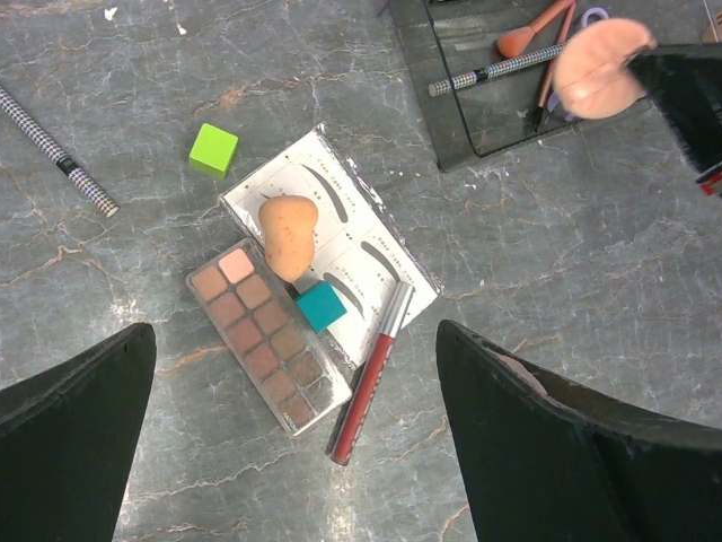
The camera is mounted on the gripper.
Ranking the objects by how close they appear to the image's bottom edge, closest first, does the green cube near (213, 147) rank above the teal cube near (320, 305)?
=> no
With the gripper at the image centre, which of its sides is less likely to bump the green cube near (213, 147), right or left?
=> right
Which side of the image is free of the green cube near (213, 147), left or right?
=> right
